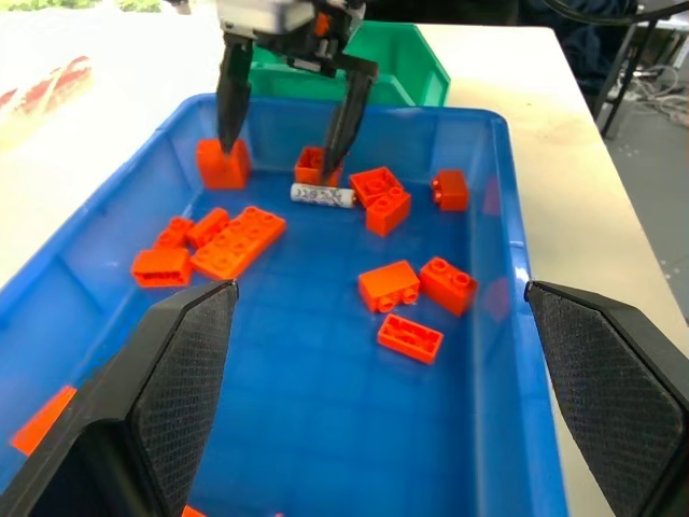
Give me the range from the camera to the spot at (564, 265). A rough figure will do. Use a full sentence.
In camera coordinates, the spot at (564, 265) has a depth of 0.28m.

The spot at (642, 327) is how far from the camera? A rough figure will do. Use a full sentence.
The depth of the spot at (642, 327) is 0.07m.

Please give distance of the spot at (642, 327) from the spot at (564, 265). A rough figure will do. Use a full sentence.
distance from the spot at (642, 327) to the spot at (564, 265) is roughly 0.23m

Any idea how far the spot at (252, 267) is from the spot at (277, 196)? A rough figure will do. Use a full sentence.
In the real scene, the spot at (252, 267) and the spot at (277, 196) are separated by 0.07m, point to point.

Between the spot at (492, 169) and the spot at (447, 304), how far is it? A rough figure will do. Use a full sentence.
Going straight from the spot at (447, 304) to the spot at (492, 169) covers 0.09m.

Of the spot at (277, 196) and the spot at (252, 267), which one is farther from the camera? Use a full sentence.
Of the spot at (252, 267) and the spot at (277, 196), the more remote from the camera is the spot at (277, 196).

